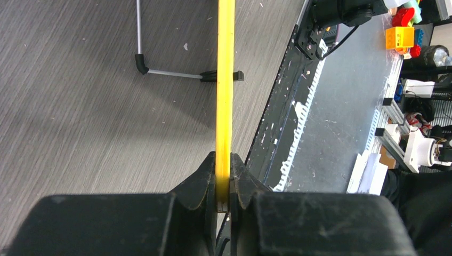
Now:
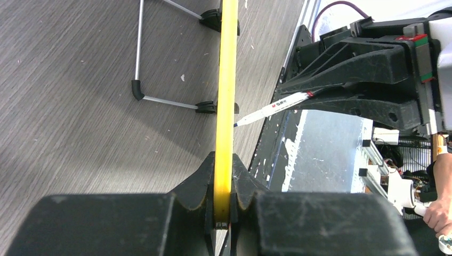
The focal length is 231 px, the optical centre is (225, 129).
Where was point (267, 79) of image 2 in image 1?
[278, 40]
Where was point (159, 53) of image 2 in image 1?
[159, 22]
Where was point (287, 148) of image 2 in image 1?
[296, 111]
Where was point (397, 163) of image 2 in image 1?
[427, 117]
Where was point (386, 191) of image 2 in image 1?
[403, 149]
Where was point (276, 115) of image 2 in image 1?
[286, 78]
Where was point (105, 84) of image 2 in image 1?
[109, 60]
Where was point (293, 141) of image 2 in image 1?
[304, 103]
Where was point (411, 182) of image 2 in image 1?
[432, 140]
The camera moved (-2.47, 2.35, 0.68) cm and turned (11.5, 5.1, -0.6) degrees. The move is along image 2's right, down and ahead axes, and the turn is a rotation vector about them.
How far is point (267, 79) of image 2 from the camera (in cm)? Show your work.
Same point in image 1: (278, 40)
Lens distortion: small
Corrected for the turn = (278, 40) rotated by (-11.5, -5.1, 0.6) degrees = (255, 91)
Disparity in x = 255 − 267 = -12 px
Pixels from centre = 255 − 225 = 30 px
Depth = (focal length × move right − pixels from centre × move ahead) ÷ disparity = (231 × (-2.47) − 30 × 0.68) ÷ (-12) = (-570.57 − 20.4) ÷ (-12) = -590.97 ÷ (-12) = 49.2 cm
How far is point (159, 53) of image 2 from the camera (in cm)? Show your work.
Same point in image 1: (159, 22)
Lens distortion: small
Corrected for the turn = (159, 22) rotated by (-11.5, -5.1, 0.6) degrees = (142, 71)
Disparity in y = 71 − 53 = 18 px
Pixels from centre = 71 − 129 = -58 px
Depth = (focal length × move down − pixels from centre × move ahead) ÷ disparity = (231 × 2.35 − (-58) × 0.68) ÷ 18 = (542.85 − (-39.44)) ÷ 18 = 582.29 ÷ 18 = 32.3 cm
